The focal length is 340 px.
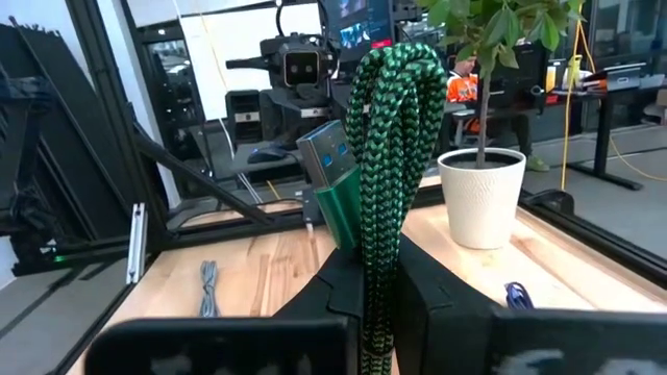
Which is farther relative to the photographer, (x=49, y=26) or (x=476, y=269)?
(x=49, y=26)

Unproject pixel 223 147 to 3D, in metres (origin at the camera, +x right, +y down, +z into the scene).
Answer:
(-1.146, -0.398, 3.306)

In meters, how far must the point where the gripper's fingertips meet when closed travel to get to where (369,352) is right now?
0.033

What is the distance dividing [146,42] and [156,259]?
10.674 feet

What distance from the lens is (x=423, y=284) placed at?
0.227 ft

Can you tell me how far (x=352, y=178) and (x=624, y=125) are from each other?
478.9cm

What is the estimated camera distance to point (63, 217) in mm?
2345

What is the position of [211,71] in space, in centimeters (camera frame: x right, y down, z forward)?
(-115.3, -103.8, 299.5)

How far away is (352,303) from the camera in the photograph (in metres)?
0.062

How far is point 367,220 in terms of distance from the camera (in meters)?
0.083

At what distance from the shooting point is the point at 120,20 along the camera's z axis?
2.987 m

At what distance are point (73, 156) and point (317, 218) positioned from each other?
250.2 centimetres

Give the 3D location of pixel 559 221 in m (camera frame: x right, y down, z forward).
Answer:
(0.368, 0.056, 0.566)

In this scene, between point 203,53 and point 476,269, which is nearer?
point 476,269

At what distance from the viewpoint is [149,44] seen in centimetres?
313.8

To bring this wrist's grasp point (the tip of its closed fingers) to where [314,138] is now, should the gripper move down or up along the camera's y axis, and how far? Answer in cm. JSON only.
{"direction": "up", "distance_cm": 3.2}

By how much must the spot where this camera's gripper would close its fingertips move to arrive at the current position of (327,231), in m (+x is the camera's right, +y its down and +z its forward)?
(-0.035, 0.066, 0.549)

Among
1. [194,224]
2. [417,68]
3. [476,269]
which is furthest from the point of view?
[194,224]

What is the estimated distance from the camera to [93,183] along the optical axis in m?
2.482

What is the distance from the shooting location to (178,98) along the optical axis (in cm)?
330.0

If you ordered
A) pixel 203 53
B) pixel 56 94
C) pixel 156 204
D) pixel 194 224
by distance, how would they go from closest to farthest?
pixel 156 204 → pixel 194 224 → pixel 56 94 → pixel 203 53

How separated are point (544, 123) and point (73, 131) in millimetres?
4101

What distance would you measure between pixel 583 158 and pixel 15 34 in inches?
180.46

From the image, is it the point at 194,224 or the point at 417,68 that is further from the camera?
the point at 194,224

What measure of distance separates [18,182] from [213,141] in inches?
109.43

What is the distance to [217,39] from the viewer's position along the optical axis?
2928 mm

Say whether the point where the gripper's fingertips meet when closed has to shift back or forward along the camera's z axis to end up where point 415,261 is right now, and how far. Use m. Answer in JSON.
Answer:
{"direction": "back", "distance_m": 0.028}
